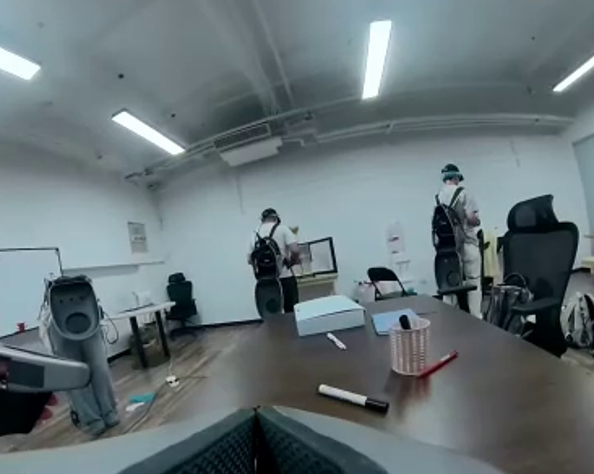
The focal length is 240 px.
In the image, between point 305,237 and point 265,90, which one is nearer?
point 265,90

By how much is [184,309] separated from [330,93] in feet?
14.835

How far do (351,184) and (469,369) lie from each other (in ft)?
12.728

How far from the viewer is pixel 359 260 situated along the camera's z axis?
393.5cm

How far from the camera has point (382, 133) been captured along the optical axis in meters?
4.098

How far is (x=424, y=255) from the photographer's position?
3763 mm

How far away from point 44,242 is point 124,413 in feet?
7.669

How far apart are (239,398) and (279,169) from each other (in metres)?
4.196

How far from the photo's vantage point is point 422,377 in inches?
16.78

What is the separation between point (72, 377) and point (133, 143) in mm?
4419

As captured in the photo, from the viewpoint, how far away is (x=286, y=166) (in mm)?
4324

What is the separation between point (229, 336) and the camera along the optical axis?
3.612 m

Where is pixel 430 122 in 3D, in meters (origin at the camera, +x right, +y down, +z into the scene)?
(2.093, -1.823, 3.647)

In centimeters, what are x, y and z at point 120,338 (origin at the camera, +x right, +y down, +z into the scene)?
(-276.6, 152.3, 304.1)

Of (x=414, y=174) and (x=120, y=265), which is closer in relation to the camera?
(x=120, y=265)

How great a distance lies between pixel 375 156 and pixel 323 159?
2.797ft

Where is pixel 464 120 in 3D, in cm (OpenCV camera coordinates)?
(269.0, -192.2, 358.9)

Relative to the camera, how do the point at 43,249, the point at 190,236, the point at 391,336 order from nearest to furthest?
the point at 391,336 < the point at 43,249 < the point at 190,236

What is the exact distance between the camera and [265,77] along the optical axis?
3.054m

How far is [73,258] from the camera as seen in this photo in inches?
99.07

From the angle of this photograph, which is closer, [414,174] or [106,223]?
[106,223]

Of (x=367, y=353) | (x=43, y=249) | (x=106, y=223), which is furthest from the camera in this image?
(x=106, y=223)

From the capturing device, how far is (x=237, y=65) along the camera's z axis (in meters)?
2.837
